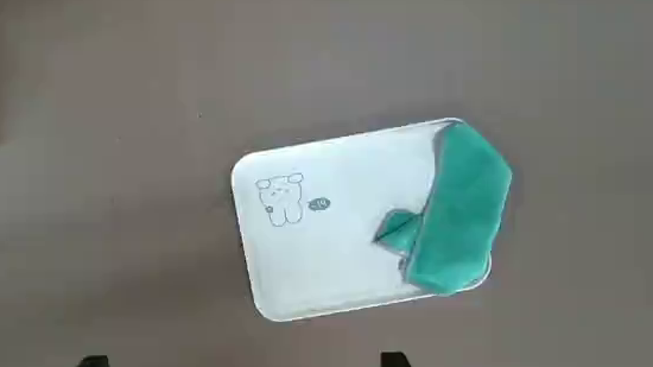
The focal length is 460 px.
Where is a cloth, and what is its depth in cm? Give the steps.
Position in the image: (457, 207)
Edge pixels: (413, 283), (496, 150)
Size in the image = sqrt((496 - 413)**2 + (283 - 150)**2) = 157 px
Real size ~ 19.1 cm
Distance from the camera = focal length * real size / size in the image = 460 * 19.1 / 157 = 56.0 cm
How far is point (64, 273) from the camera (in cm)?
59.9
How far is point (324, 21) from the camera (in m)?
0.556
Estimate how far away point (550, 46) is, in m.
0.558
